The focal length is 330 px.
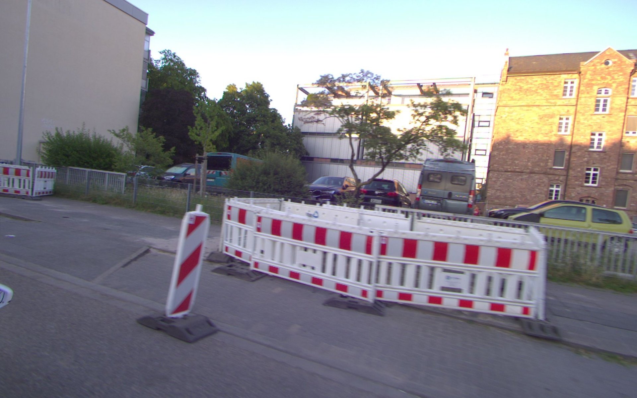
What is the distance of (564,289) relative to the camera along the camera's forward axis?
6558mm

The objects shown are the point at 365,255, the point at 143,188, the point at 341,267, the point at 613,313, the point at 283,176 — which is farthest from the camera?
the point at 143,188

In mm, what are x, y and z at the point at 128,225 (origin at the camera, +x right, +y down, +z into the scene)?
(-5205, 447, 8922)

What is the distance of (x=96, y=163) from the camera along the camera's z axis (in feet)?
51.1

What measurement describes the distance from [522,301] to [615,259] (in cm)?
350

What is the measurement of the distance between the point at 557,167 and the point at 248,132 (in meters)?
38.2

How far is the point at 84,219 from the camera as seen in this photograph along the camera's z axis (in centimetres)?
903

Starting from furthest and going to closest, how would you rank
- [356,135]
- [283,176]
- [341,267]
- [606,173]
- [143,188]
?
[606,173], [143,188], [283,176], [356,135], [341,267]

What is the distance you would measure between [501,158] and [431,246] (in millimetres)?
41942

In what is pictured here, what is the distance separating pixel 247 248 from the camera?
7.14 m

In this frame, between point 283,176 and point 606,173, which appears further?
point 606,173

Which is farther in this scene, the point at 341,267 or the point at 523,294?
the point at 341,267

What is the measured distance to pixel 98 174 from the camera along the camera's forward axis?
15857 mm

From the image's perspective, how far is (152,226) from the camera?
9.10 metres

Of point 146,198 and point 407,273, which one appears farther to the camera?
point 146,198

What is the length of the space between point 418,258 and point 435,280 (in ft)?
8.39

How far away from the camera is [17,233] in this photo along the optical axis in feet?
22.1

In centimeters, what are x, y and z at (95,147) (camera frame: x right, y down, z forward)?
(-1089, -282, 1590)

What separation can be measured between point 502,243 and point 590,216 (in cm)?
630

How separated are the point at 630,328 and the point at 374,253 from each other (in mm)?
3842

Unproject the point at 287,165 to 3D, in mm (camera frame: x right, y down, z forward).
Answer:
(-1205, -1494, 12099)

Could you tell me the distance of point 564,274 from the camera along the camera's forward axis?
23.4 feet

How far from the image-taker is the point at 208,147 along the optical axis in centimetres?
1390
